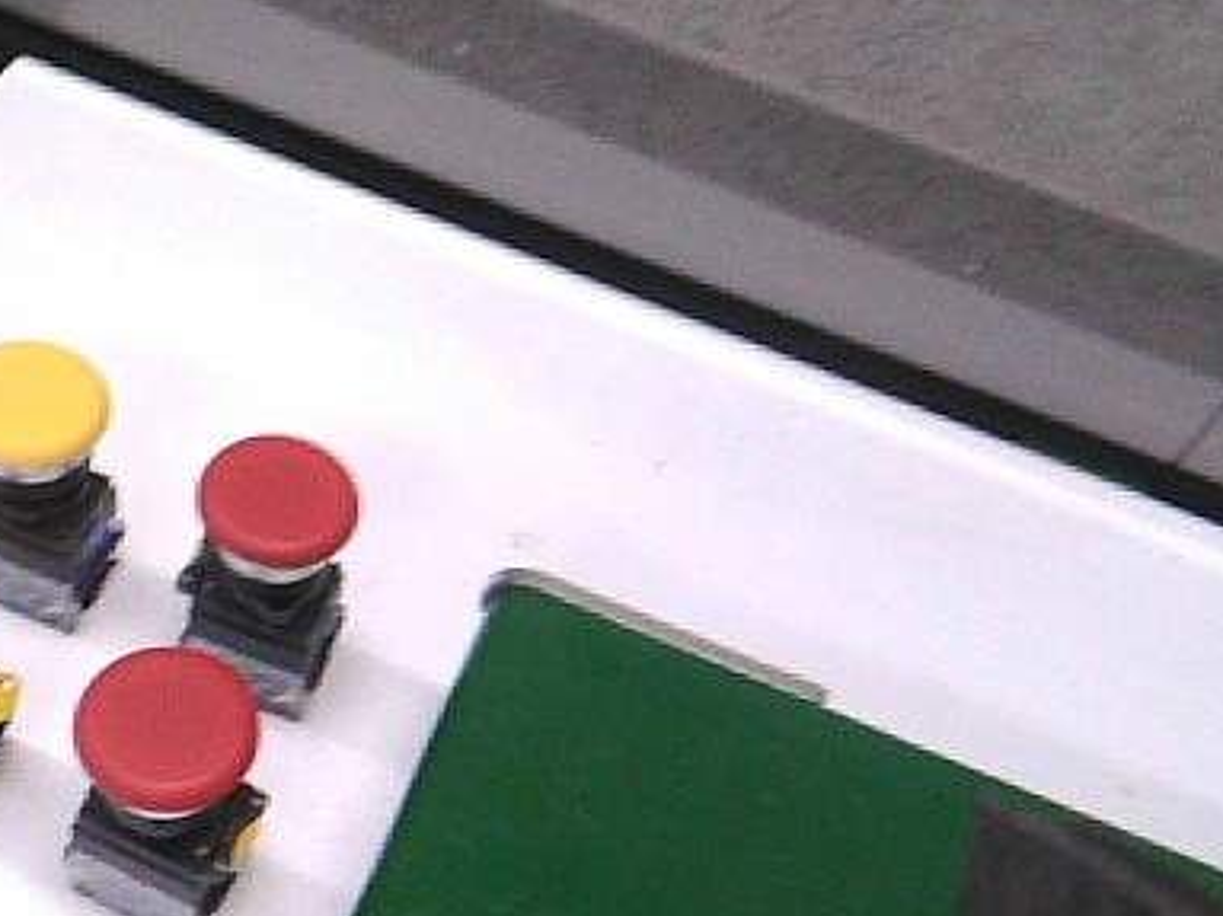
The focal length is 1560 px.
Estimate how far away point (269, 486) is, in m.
0.361
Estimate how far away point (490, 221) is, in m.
0.538
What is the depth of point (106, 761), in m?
0.314
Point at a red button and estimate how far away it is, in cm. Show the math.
Pixel: (164, 722)
Endpoints: (75, 730), (257, 730)
Size in the image = 257 - 75 = 182 px
Actual size ≈ 3.7 cm
Depth = focal length × actual size / size in the image = 1560 × 3.7 / 182 = 31.7 cm
